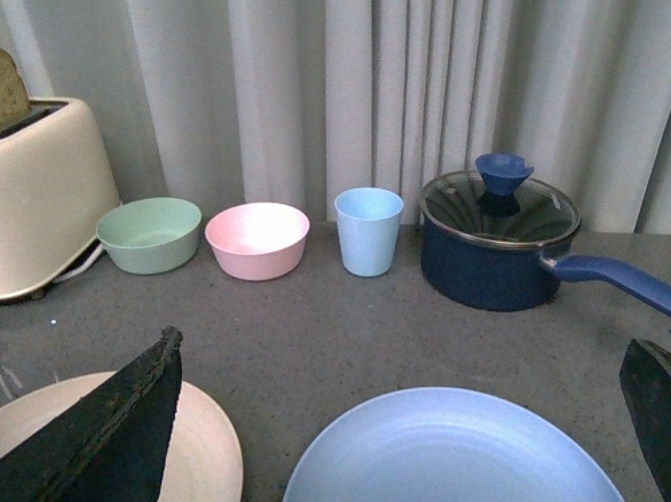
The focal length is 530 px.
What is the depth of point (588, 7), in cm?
55.2
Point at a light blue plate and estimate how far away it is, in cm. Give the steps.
Position in the image: (423, 467)
Endpoints: (296, 467), (599, 467)
Size in pixels = 599 - 296 = 303 px
Actual size ≈ 20.7 cm
Depth = focal length * actual size / size in pixels = 530 * 20.7 / 303 = 36.2 cm
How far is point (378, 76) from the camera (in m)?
0.60
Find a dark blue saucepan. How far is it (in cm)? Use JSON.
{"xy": [500, 228], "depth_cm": 52.2}
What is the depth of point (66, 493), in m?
0.07
